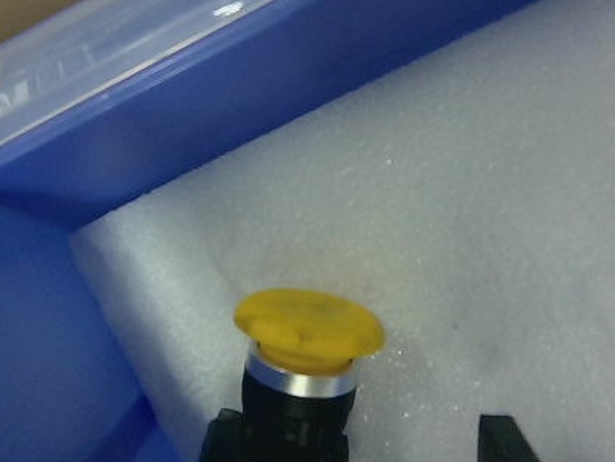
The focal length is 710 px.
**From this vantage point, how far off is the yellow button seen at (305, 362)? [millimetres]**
177 millimetres

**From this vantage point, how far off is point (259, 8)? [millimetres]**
155 millimetres

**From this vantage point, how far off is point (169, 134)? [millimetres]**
182 millimetres

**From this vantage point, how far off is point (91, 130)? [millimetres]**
173 millimetres

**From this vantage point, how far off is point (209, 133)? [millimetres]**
189 millimetres

